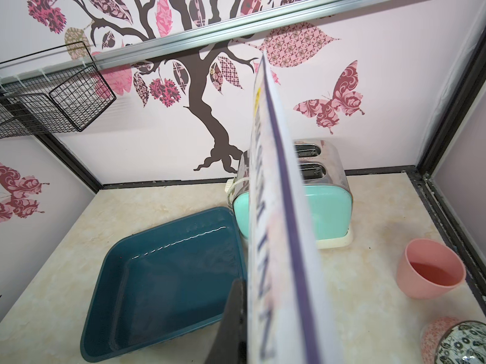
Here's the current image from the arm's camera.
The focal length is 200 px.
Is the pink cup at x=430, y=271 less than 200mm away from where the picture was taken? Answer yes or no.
no
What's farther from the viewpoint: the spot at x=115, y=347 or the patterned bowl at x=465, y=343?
the spot at x=115, y=347
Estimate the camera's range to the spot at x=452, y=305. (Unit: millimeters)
381mm
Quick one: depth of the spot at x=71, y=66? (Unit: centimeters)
52.5cm
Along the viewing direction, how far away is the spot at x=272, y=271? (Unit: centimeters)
6.3cm
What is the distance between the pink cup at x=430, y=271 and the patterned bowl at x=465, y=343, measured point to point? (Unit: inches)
4.0in
